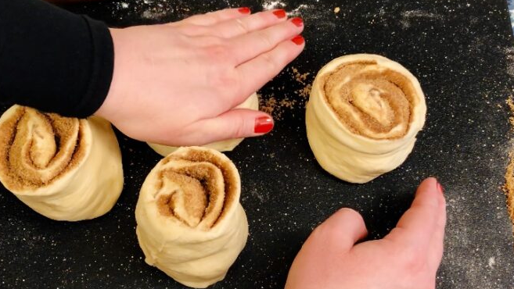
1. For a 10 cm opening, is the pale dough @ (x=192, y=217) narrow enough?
yes
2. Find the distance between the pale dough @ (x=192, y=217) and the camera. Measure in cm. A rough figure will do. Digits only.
52
